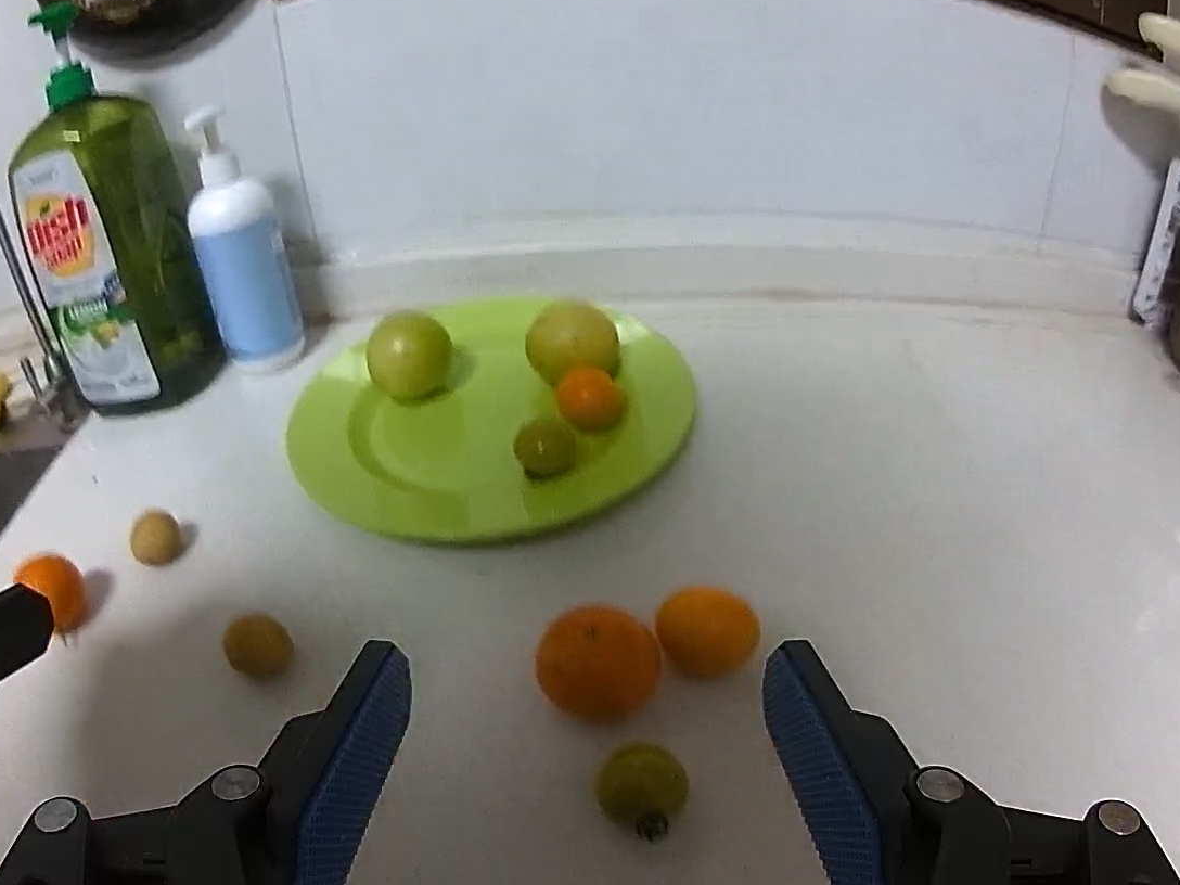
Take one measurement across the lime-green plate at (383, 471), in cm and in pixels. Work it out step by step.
Physical span ≈ 21.8 cm
Edge pixels: (289, 463), (694, 379)
Span in the image = sqrt((694 - 289)^2 + (463 - 379)^2) = 414 px
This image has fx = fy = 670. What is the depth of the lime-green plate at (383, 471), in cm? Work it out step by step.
Depth = focal length * physical span / span in the image = 670 * 21.8 / 414 = 35.3 cm
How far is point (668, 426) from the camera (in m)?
0.328
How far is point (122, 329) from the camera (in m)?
0.354
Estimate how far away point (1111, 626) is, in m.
0.234
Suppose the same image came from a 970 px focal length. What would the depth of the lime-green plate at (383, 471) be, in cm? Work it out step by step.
Depth = focal length * physical span / span in the image = 970 * 21.8 / 414 = 51.1 cm
